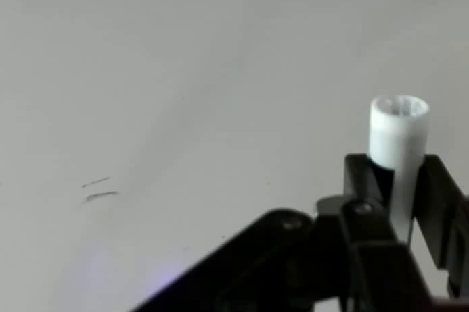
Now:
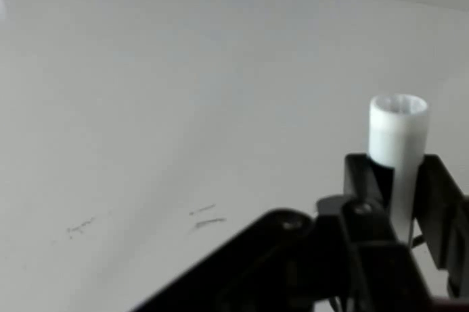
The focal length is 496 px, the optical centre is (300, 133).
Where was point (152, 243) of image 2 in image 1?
[40, 216]
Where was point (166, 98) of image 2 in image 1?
[70, 62]
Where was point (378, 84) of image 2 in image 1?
[293, 54]
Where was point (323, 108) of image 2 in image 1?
[233, 78]
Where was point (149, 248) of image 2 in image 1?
[36, 222]
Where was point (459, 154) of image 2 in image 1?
[360, 131]
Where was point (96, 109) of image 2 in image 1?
out of view
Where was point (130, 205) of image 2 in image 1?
[21, 176]
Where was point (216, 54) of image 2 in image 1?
[129, 14]
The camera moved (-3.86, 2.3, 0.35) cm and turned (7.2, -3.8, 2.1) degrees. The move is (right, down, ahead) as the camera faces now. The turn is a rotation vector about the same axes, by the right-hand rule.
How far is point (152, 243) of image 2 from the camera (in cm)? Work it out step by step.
Match in image 1: (40, 216)
Lens distortion: small
Without the rotation = (40, 216) rotated by (-7.2, 3.8, -2.1) degrees = (78, 287)
Shift in x = 78 - 152 = -74 px
Pixels from centre = 78 - 300 = -222 px
Depth = (focal length * move right - pixels from centre * move ahead) / shift = (496 * (-3.86) - (-222) * 0.35) / (-74) = (-1914.56 - (-77.7)) / (-74) = -1836.86 / (-74) = 24.8 cm
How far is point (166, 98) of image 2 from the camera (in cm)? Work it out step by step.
Match in image 1: (70, 62)
Lens distortion: small
Without the rotation = (70, 62) rotated by (-7.2, 3.8, -2.1) degrees = (109, 133)
Shift in x = 109 - 166 = -57 px
Pixels from centre = 109 - 300 = -191 px
Depth = (focal length * move right - pixels from centre * move ahead) / shift = (496 * (-3.86) - (-191) * 0.35) / (-57) = (-1914.56 - (-66.85)) / (-57) = -1847.71 / (-57) = 32.4 cm
